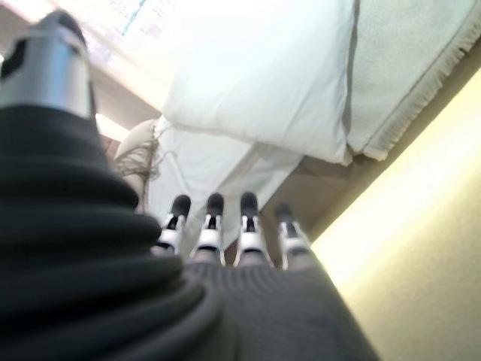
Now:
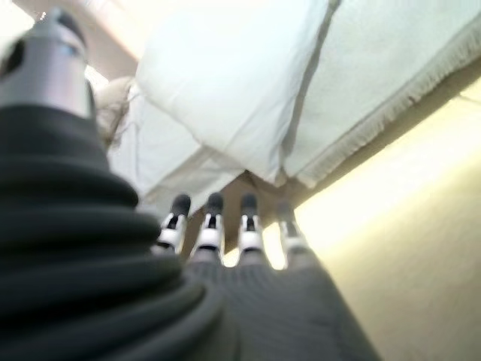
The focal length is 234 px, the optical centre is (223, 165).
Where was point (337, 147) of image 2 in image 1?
[399, 112]
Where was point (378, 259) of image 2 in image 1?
[473, 221]
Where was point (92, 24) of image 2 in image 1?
[110, 82]
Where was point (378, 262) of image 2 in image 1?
[475, 225]
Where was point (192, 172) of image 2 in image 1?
[246, 174]
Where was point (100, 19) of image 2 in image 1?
[116, 76]
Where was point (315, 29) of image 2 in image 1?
[346, 11]
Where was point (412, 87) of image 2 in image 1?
[459, 39]
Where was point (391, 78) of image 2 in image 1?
[437, 35]
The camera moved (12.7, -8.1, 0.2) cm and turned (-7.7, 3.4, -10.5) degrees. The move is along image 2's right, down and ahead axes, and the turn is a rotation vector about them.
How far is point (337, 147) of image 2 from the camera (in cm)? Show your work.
In image 1: (399, 112)
Lens distortion: too large to triangulate
Estimated depth ≈ 56.3 cm
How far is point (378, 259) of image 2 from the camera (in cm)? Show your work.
In image 1: (473, 221)
Lens distortion: too large to triangulate
Estimated depth ≈ 60.1 cm
